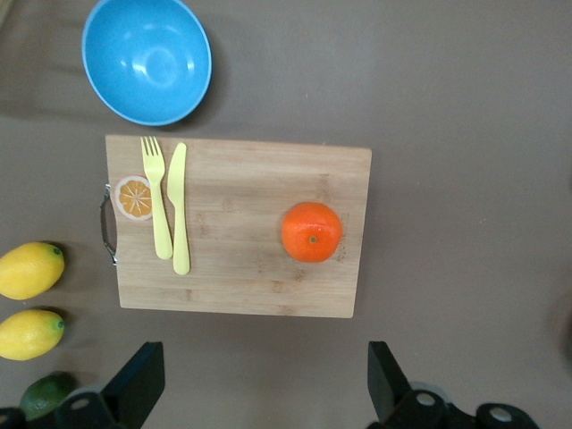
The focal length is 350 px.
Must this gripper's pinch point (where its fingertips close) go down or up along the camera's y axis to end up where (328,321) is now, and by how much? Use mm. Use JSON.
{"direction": "down", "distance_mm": 88}

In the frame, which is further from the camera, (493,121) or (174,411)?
(174,411)

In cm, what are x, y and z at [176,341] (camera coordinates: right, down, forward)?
(-16.6, 18.2, 50.9)

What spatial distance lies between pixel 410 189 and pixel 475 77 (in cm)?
15.5

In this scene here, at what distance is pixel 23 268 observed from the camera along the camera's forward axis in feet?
1.37

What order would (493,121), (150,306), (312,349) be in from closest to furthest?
(493,121)
(150,306)
(312,349)

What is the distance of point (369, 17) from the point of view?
1.316 ft

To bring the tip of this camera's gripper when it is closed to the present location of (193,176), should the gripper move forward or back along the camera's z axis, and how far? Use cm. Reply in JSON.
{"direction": "forward", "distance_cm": 26.8}

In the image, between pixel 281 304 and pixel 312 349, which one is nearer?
pixel 281 304

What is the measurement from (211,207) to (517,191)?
0.41 metres

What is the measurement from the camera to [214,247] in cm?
45.8

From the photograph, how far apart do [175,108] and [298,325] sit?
13.24 inches

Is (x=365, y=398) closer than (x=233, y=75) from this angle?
No

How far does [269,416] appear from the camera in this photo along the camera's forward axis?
0.55 m

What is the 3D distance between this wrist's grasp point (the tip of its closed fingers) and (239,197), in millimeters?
295

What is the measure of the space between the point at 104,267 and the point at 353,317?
0.36 meters

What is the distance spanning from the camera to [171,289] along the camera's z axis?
0.47m

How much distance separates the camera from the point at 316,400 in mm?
541

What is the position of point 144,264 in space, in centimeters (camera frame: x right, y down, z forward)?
(-19.4, 6.2, 46.3)

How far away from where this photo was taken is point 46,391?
0.48 meters

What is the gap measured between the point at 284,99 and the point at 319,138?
0.06 meters

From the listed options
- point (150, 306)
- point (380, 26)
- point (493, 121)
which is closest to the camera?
point (380, 26)

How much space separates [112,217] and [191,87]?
0.20 meters

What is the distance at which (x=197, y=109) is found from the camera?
425 mm

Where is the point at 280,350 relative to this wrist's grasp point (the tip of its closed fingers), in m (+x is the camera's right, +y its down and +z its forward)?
(-0.003, 0.135, 0.352)

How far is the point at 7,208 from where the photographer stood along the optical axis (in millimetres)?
451

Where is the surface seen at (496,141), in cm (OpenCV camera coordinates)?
(26.7, -9.9, 44.2)
